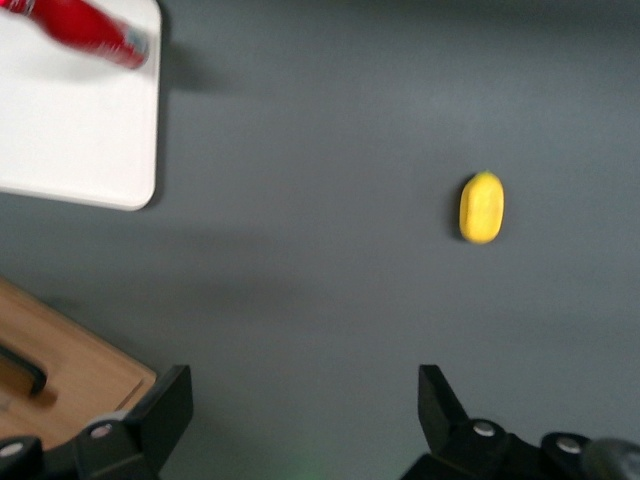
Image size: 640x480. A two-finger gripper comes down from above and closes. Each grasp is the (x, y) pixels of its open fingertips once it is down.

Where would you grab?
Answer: [[442, 210], [509, 206]]

